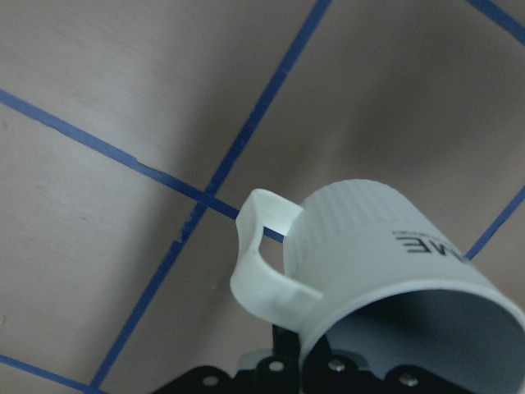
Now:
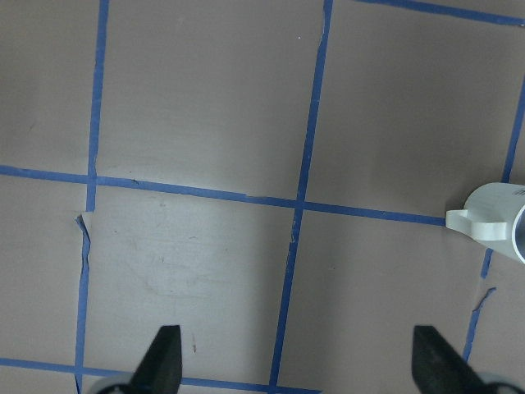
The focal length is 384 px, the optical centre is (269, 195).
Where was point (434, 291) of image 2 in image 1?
hidden
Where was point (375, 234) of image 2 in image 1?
hidden
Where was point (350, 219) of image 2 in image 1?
hidden
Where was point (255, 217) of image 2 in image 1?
[139, 194]
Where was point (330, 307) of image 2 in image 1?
[196, 326]
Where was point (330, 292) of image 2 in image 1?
[202, 311]
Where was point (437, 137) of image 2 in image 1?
hidden
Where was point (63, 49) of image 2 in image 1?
out of view
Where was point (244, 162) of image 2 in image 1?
[149, 115]
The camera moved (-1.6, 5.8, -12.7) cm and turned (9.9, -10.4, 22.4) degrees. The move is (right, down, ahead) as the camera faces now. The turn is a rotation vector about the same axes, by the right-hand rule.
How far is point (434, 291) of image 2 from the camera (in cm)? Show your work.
Same point in image 1: hidden, so can't triangulate
Depth by eye ≈ 48.3 cm
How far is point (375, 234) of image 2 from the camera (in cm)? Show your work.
Same point in image 1: hidden, so can't triangulate
Depth by eye ≈ 46.5 cm
